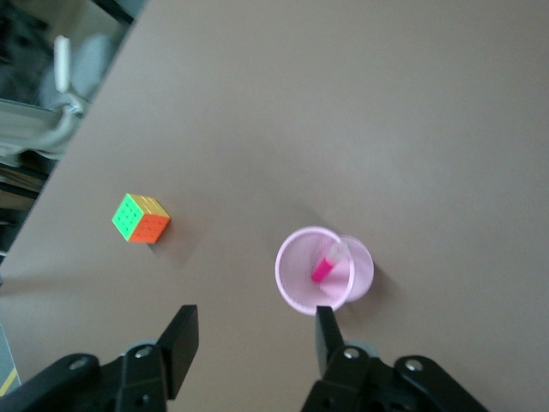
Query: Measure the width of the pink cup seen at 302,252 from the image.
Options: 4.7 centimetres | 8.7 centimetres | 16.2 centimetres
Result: 8.7 centimetres
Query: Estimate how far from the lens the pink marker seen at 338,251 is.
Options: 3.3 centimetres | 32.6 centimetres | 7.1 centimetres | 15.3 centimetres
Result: 32.6 centimetres
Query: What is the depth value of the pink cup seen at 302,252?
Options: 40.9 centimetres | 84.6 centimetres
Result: 40.9 centimetres
